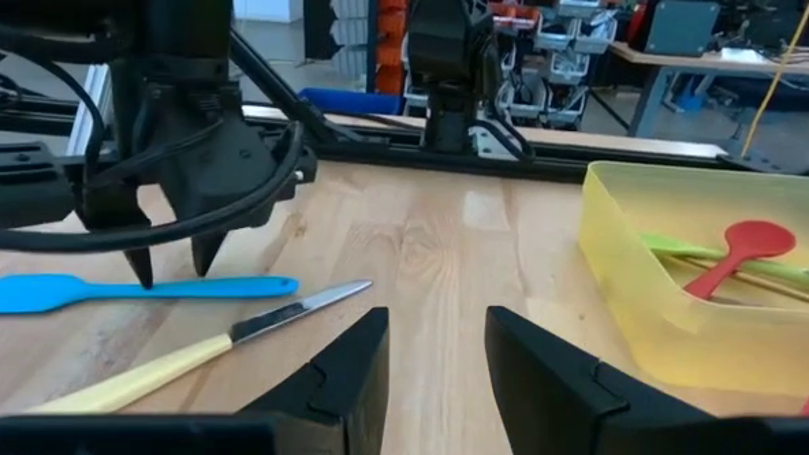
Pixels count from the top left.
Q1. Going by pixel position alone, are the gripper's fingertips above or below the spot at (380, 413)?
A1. Above

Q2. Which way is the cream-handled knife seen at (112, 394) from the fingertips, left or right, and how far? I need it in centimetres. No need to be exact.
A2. 15cm to the left

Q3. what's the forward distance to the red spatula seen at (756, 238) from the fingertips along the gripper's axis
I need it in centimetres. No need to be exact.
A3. 23cm

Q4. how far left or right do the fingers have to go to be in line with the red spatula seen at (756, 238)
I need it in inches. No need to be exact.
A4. 11in to the right

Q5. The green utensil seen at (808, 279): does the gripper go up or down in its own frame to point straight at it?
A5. Down

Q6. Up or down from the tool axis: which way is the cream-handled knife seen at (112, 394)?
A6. Down

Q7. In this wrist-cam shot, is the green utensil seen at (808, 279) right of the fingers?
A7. Yes

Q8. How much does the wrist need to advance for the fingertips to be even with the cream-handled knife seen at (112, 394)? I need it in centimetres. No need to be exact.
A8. 8cm

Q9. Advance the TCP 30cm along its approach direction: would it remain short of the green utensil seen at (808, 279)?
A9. No

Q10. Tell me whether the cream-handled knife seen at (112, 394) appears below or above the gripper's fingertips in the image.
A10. Below

